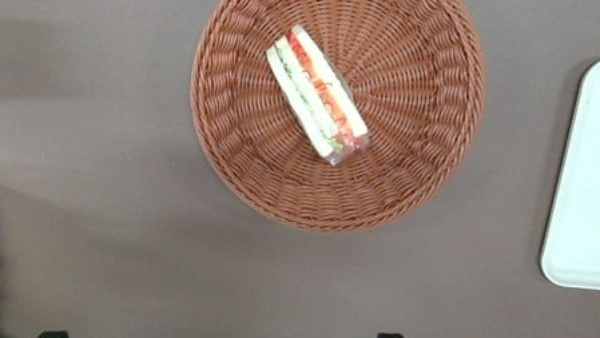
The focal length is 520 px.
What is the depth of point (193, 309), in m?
0.65
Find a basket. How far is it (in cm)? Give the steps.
Location: (235, 135)
Edges: (214, 13), (461, 157)
Span in the image = √((461 − 214)² + (157 − 13)²) = 286 px
Actual span ≈ 28.8 cm
Depth = focal length × actual span / span in the image = 520 × 28.8 / 286 = 52.4 cm
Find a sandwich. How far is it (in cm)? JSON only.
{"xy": [317, 95], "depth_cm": 48.6}
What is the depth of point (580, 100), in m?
0.55
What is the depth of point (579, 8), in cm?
54.0
